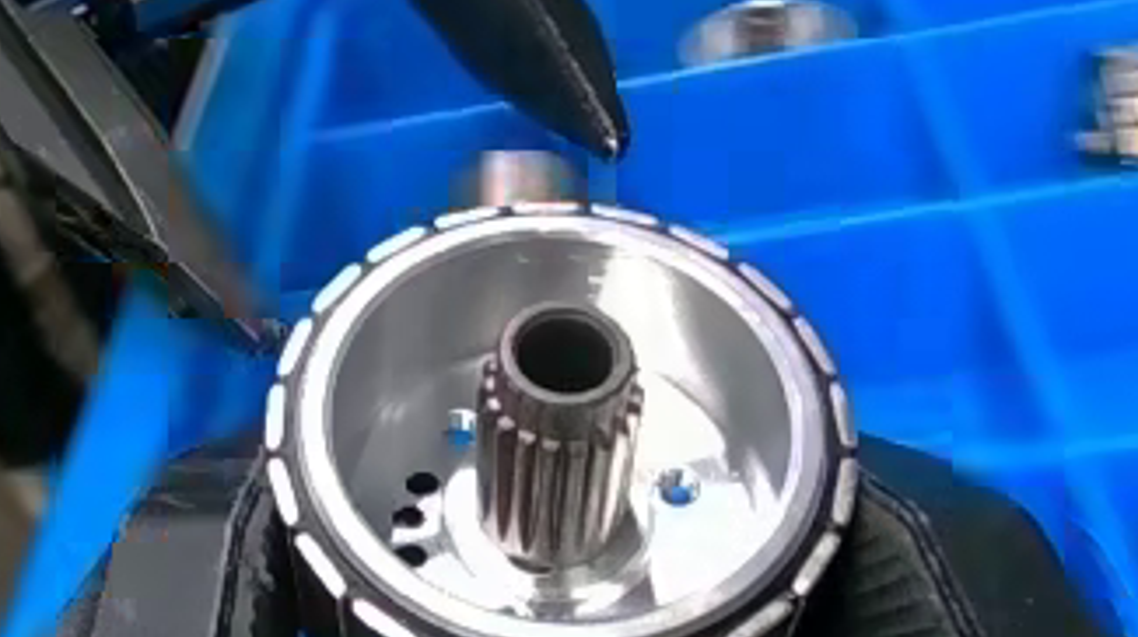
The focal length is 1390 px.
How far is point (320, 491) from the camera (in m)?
0.083
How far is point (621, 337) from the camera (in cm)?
7.9
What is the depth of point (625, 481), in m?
0.082
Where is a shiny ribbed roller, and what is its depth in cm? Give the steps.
Position in the image: (551, 495)
Edges: (276, 374), (797, 616)
Apparent size = √((797 − 276)² + (616 − 374)²) = 574 px
Physical size ≈ 3.4 cm
Distance = focal length × physical size ÷ apparent size = 1390 × 3.4 ÷ 574 = 8.2 cm
